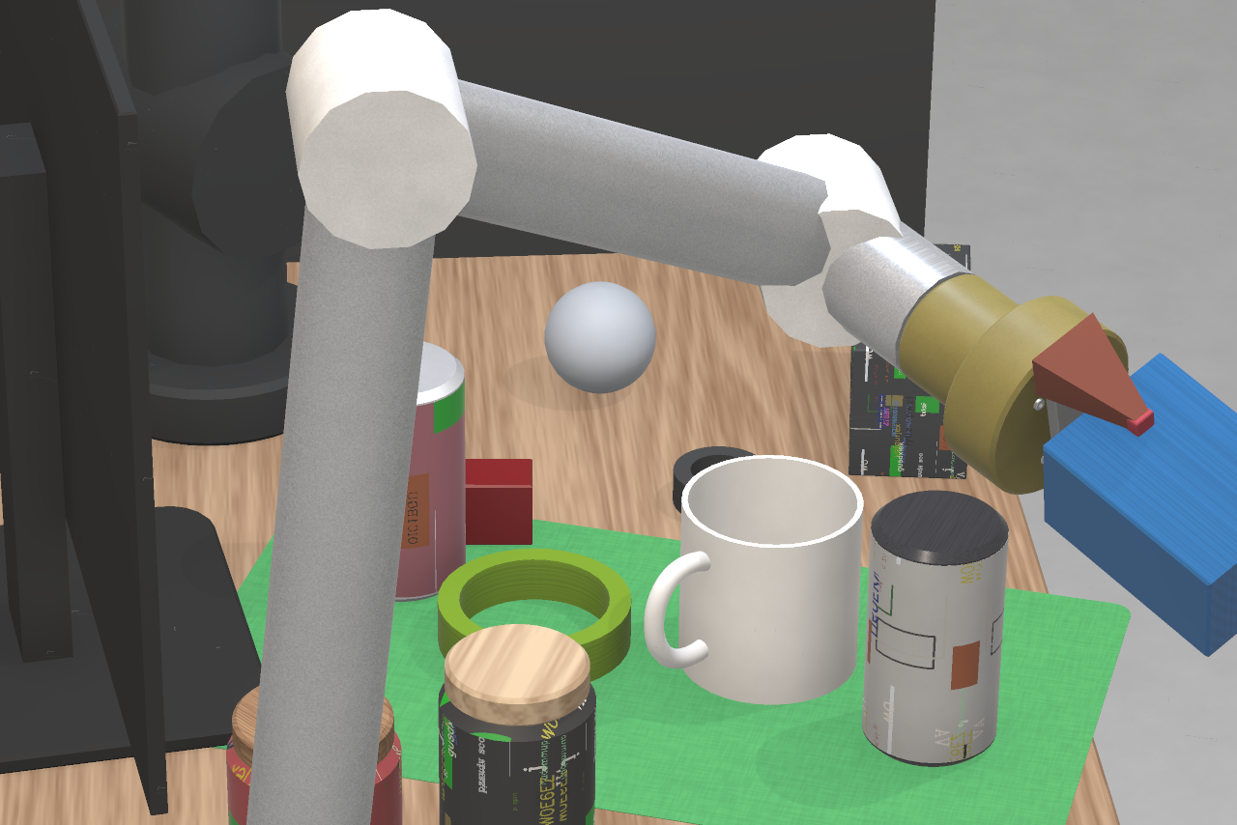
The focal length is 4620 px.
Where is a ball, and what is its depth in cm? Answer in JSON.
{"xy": [600, 337], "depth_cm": 252.3}
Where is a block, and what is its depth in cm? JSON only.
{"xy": [499, 501], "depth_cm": 240.5}
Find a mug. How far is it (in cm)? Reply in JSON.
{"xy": [763, 581], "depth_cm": 225.5}
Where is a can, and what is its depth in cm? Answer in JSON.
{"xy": [934, 627], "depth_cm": 219.9}
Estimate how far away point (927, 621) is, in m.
2.198
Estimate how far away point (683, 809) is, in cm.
221.0
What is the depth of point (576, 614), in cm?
236.1
